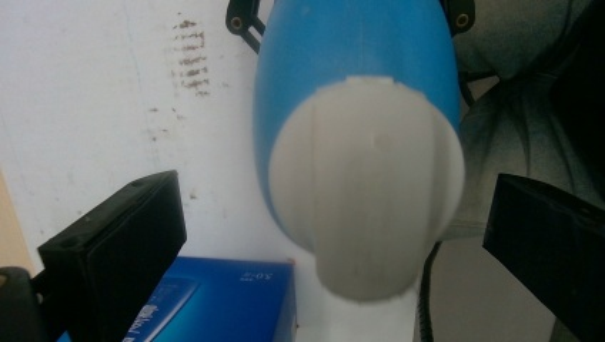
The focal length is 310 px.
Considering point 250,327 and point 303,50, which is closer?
point 303,50

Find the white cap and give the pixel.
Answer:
[367,193]

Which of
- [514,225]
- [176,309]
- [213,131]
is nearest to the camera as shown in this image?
[514,225]

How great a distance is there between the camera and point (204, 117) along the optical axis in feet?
1.065

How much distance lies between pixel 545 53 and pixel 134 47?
46.7 centimetres

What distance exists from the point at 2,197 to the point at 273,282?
1.199 feet

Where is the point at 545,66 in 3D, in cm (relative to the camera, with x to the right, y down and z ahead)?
(30.5, -13.2, 38.7)

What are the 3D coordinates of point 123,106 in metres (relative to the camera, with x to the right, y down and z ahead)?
(-0.194, -0.070, 0.333)

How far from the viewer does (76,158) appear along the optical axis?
0.359m

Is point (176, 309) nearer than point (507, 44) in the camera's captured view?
Yes

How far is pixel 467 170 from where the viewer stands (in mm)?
456

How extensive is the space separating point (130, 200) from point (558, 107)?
471 mm

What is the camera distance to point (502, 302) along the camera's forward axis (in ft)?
3.488

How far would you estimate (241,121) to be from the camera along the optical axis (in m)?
0.321

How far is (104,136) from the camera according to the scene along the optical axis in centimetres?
34.6

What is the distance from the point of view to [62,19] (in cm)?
31.4

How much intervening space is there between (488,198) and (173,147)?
0.422 m

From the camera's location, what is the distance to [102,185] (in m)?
0.365
